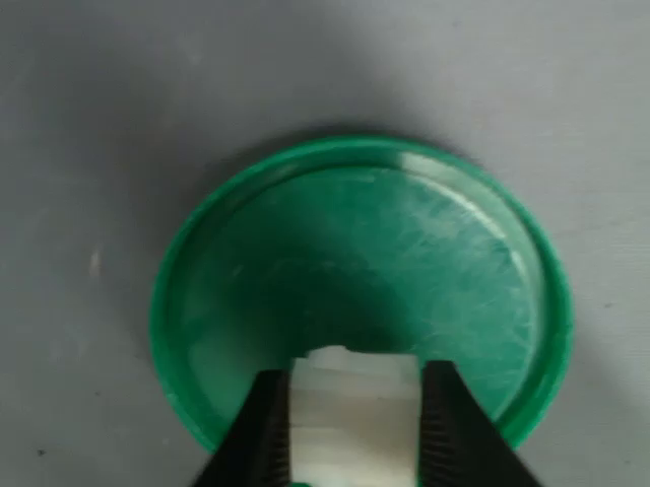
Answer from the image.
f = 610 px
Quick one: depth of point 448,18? 12 centimetres
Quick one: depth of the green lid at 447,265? 13 centimetres
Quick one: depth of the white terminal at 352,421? 11 centimetres
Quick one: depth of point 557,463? 15 centimetres
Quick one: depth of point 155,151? 13 centimetres
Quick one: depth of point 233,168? 13 centimetres
